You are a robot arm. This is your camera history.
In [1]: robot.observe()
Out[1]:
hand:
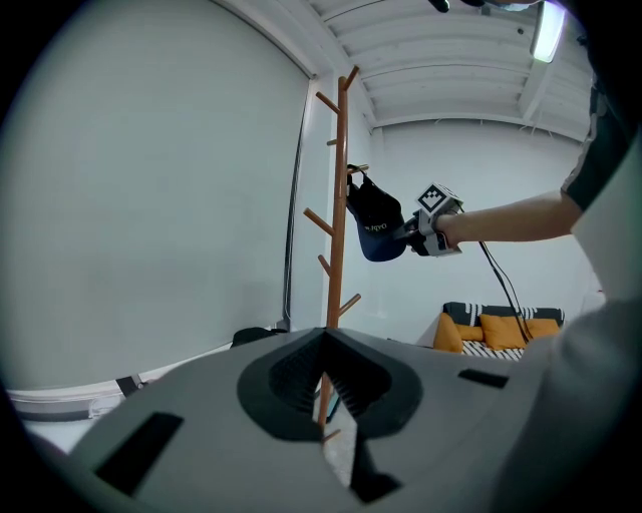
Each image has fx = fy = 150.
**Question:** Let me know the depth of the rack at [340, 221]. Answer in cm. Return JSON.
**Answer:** {"value_cm": 36.8}

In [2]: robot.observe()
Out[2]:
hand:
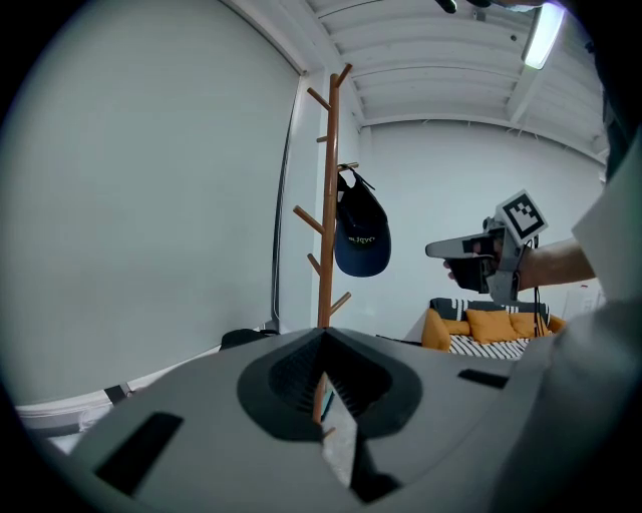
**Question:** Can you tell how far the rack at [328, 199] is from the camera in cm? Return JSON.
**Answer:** {"value_cm": 36.2}

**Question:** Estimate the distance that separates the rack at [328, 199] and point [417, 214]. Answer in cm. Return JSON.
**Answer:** {"value_cm": 141.2}

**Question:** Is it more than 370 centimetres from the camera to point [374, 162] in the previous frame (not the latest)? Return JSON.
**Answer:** {"value": false}

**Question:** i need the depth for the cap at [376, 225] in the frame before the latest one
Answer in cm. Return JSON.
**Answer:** {"value_cm": 42.5}

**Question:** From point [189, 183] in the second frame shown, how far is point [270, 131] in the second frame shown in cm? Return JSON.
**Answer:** {"value_cm": 55.9}

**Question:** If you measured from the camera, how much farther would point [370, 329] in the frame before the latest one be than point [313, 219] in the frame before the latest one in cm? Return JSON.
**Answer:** {"value_cm": 126.0}

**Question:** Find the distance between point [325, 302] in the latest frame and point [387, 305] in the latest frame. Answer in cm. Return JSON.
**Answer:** {"value_cm": 139.4}

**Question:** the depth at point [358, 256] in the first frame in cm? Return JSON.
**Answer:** {"value_cm": 123.5}

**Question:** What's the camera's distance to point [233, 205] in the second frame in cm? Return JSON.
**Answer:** {"value_cm": 59.9}

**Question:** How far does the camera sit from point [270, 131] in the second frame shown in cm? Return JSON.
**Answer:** {"value_cm": 69.1}

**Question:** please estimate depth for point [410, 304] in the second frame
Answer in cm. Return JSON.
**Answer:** {"value_cm": 140.8}

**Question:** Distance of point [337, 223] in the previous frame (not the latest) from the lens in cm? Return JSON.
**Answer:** {"value_cm": 36.8}

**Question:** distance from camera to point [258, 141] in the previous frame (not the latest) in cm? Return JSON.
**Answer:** {"value_cm": 62.0}

